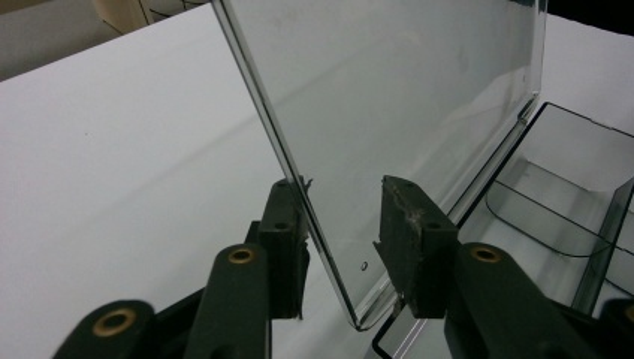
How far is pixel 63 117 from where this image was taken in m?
0.256

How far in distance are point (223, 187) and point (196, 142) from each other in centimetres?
5.0

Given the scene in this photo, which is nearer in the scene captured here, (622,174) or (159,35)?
(622,174)

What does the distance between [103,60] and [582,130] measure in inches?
15.49

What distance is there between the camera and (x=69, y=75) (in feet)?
0.969

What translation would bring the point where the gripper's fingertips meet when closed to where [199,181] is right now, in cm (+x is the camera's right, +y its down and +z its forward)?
(-8.7, -0.5, 10.1)

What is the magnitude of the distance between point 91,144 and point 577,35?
496 millimetres

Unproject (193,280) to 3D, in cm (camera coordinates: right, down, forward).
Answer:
(-6.4, 5.4, 17.0)

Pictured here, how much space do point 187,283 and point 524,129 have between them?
0.207 meters

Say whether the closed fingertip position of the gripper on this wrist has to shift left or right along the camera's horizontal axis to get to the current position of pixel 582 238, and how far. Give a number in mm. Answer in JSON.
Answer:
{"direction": "right", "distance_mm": 142}

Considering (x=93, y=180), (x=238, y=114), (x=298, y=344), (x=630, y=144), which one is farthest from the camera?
(x=238, y=114)

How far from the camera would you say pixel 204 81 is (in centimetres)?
29.1

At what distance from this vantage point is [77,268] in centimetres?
17.3

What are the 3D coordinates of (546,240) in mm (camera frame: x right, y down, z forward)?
(132, 35, 184)

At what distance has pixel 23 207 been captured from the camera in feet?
0.651

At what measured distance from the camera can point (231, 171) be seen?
22.0 centimetres

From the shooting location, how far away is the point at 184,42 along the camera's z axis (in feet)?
1.107

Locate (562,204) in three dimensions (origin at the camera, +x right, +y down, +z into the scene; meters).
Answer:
(0.155, 0.016, 0.202)

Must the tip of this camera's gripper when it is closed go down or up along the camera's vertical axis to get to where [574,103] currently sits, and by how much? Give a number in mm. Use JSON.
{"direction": "up", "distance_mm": 71}

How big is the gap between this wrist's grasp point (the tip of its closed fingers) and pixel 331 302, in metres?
0.076

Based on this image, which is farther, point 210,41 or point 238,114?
point 210,41

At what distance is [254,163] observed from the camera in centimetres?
22.5

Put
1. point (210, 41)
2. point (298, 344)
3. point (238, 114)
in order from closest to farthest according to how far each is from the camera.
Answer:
point (298, 344)
point (238, 114)
point (210, 41)

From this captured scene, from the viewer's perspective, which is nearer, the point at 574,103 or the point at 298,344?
the point at 298,344

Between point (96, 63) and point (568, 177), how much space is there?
1.331 ft

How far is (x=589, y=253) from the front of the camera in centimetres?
17.0

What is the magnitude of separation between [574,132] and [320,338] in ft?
0.613
